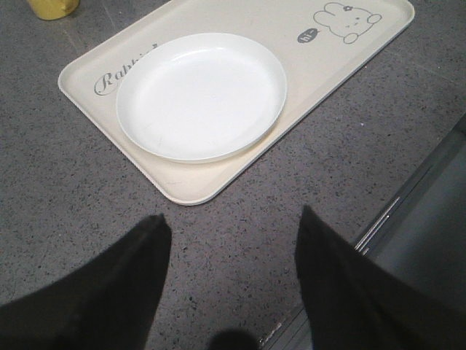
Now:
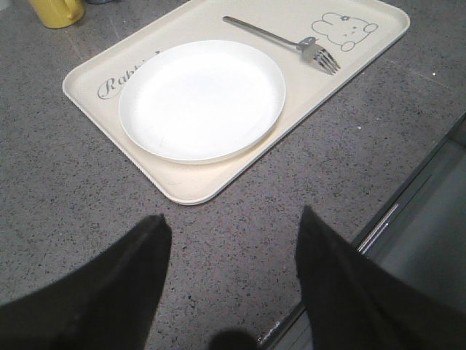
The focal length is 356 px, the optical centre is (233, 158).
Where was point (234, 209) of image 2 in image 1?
[234, 209]
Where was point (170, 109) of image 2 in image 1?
[168, 105]
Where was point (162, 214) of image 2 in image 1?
[161, 214]
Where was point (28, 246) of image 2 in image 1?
[27, 247]
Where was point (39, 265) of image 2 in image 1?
[39, 267]
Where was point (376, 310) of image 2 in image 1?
on the gripper
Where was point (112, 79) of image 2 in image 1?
[109, 74]
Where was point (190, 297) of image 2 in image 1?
[191, 298]
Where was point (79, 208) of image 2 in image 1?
[78, 208]
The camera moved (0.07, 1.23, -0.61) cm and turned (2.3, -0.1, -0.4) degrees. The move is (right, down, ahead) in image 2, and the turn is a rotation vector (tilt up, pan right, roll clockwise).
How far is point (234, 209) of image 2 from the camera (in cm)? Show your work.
In image 1: (234, 209)
Lens distortion: small
Corrected for the turn = (234, 209) rotated by (-2.3, 0.1, 0.4) degrees = (234, 224)
Parallax in y = 224 - 209 = 15 px
Pixels from centre = 224 - 158 = 66 px
Depth = (focal length * move down - pixels from centre * move ahead) / parallax = (356 * 1.23 - 66 * (-0.61)) / 15 = (437.88 - (-40.26)) / 15 = 478.14 / 15 = 31.9 cm
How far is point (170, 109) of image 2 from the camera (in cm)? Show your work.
In image 1: (168, 105)
Lens distortion: small
Corrected for the turn = (168, 105) rotated by (-2.3, 0.1, 0.4) degrees = (169, 119)
Parallax in y = 119 - 109 = 10 px
Pixels from centre = 119 - 158 = -39 px
Depth = (focal length * move down - pixels from centre * move ahead) / parallax = (356 * 1.23 - (-39) * (-0.61)) / 10 = (437.88 - 23.79) / 10 = 414.09 / 10 = 41.4 cm
